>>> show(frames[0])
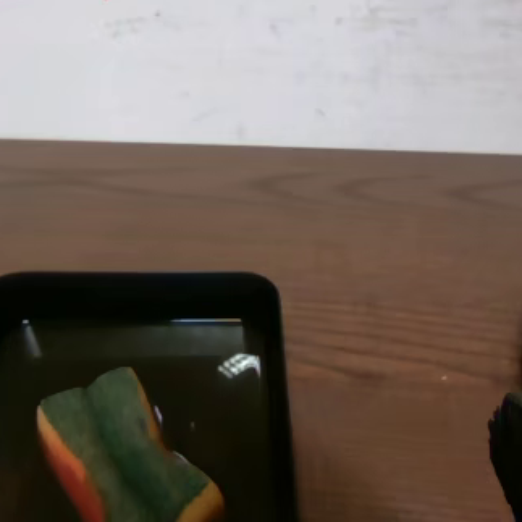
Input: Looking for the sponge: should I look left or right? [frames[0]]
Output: left
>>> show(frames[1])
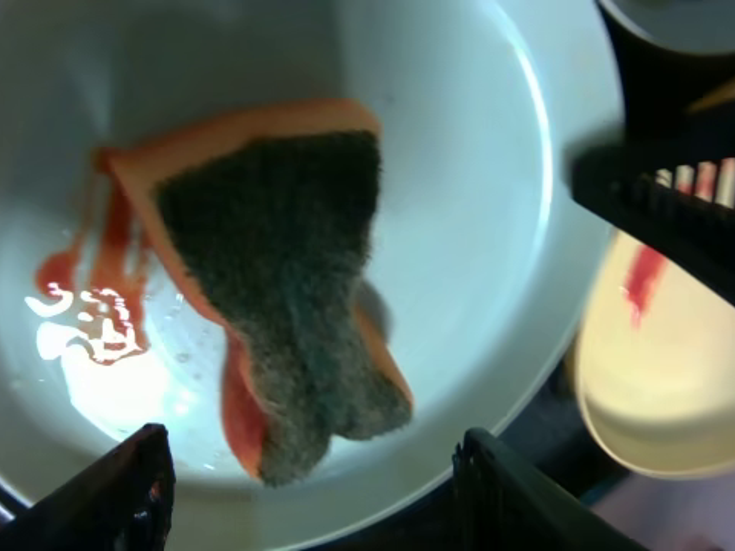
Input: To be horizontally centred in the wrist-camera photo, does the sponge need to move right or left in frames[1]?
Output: right
